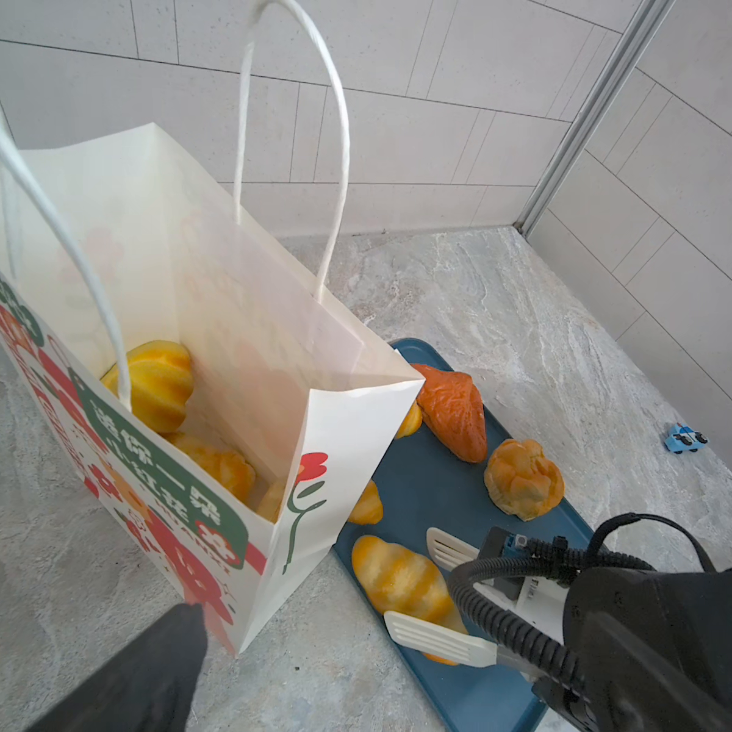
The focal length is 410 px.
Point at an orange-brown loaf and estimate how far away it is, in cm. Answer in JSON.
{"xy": [453, 412], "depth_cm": 48.0}
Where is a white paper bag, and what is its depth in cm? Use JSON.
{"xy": [183, 254], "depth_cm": 28.0}
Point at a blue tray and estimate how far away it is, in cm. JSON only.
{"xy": [438, 468], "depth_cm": 47.7}
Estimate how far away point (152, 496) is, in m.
0.195
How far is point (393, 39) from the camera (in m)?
0.517
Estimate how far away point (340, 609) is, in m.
0.371
